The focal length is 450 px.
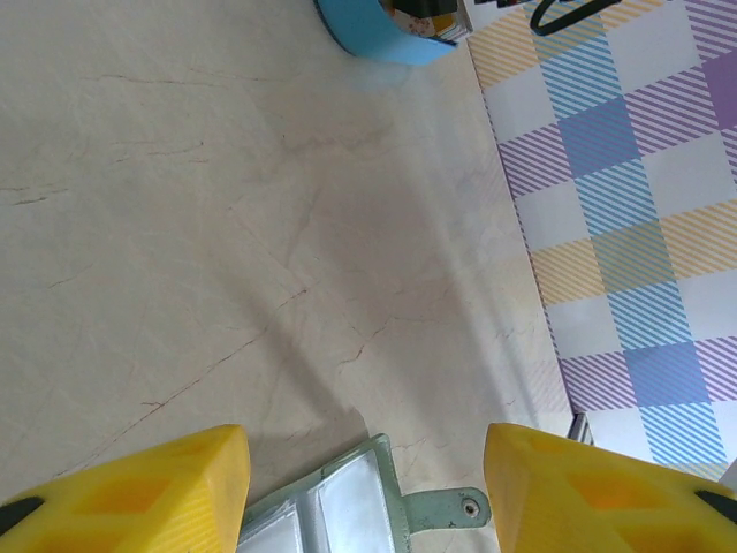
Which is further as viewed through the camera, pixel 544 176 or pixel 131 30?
pixel 544 176

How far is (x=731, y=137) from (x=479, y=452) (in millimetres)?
529

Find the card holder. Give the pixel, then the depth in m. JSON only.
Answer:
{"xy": [335, 512], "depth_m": 0.209}

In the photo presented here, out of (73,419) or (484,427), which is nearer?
(73,419)

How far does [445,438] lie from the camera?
327mm

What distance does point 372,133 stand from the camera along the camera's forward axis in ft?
1.130

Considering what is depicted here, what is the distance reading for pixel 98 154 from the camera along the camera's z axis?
0.165 metres

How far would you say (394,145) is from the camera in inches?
14.63

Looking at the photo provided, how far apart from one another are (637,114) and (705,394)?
15.72 inches

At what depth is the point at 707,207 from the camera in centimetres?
58.9

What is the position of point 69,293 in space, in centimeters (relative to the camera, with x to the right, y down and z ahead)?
(-9.6, 0.5, 14.7)

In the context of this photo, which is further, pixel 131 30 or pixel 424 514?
pixel 424 514

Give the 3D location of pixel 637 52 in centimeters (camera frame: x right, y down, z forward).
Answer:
(37.2, -30.5, 60.4)

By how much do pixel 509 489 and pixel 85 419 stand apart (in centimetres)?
13.0

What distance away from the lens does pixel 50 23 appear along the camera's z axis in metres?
0.162

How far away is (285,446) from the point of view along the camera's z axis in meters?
0.206

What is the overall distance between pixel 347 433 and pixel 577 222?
1.863 ft

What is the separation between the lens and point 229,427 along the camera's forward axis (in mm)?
86
